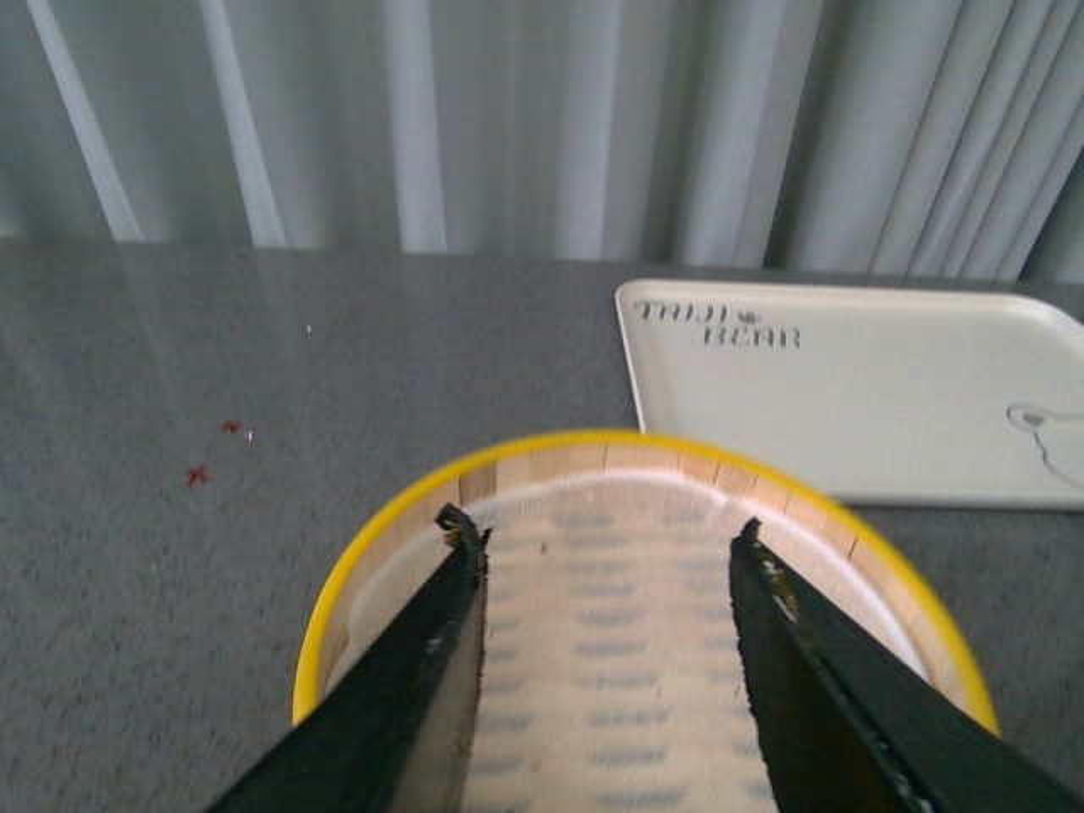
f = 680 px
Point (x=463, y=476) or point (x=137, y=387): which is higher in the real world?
point (x=463, y=476)

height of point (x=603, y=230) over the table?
4 cm

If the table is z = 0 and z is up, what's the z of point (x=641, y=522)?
3 cm

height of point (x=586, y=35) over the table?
20 cm

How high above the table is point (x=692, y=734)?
3 cm

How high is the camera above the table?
25 cm

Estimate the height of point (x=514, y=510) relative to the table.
3 cm

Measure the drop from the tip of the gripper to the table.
17 cm

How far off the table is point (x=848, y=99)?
16 cm

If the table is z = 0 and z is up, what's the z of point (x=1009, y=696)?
0 cm

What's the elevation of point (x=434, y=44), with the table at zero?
19 cm

